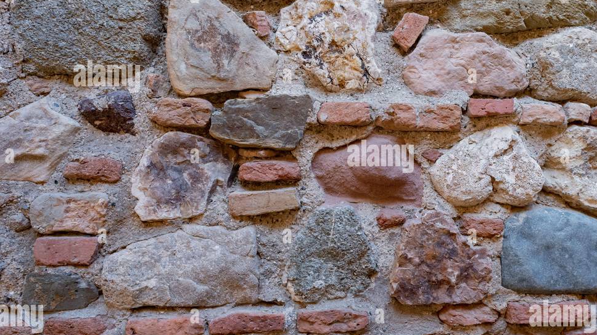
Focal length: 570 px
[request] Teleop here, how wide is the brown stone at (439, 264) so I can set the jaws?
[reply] 0.22 m.
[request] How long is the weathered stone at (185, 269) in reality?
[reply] 0.34 m.
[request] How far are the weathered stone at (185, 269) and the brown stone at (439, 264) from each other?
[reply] 0.55 m.
